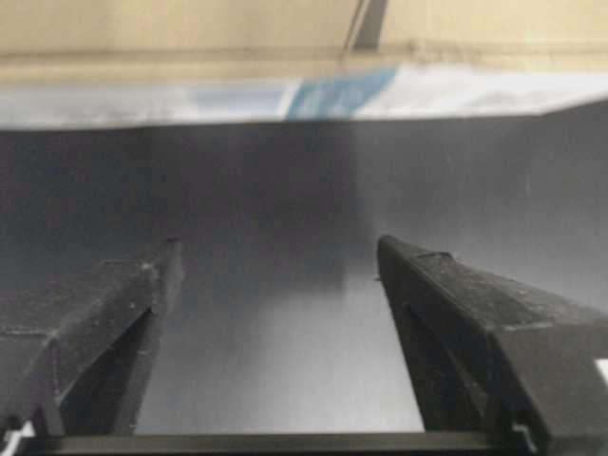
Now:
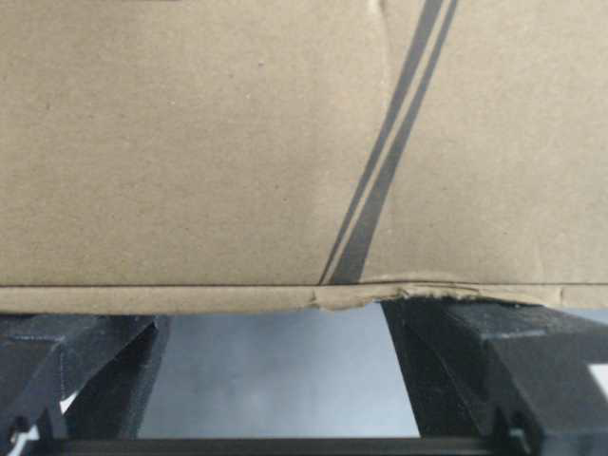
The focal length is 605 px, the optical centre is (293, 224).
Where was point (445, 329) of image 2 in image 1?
on the gripper
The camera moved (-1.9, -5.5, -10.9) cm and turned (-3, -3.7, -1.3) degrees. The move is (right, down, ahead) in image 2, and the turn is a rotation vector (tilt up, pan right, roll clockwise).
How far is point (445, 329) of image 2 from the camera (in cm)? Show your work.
Same point in image 1: it moves with the camera, so can't triangulate
Depth ≈ 10.4 cm
